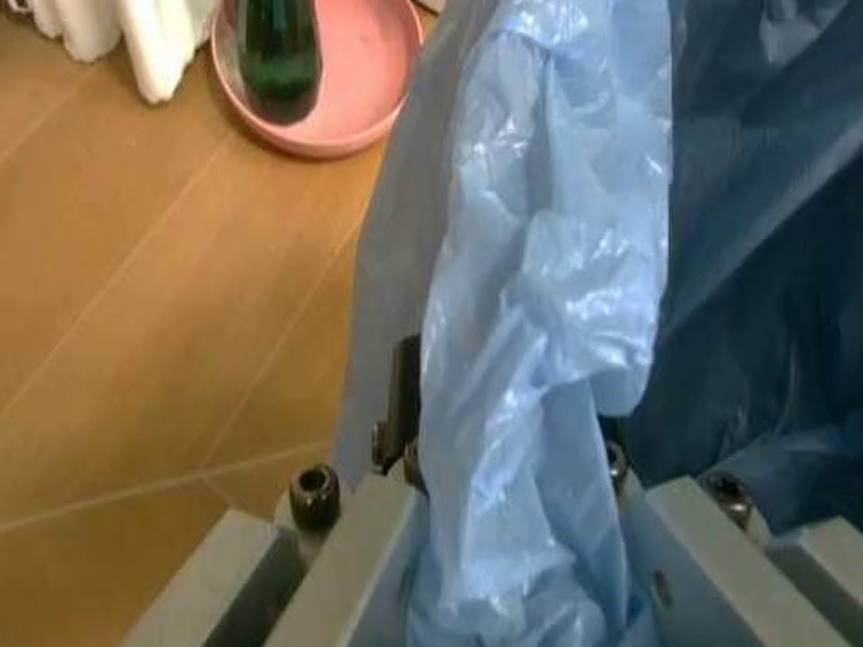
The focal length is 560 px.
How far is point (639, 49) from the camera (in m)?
0.101
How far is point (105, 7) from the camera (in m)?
0.498
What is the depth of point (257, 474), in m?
0.443
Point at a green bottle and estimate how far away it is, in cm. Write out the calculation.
Pixel: (302, 54)
Endpoints: (240, 16), (314, 16)
Size in the image = 314 - 240 = 74 px
True size ≈ 6.3 cm
Depth = focal length · true size / size in the image = 560 · 6.3 / 74 = 47.7 cm
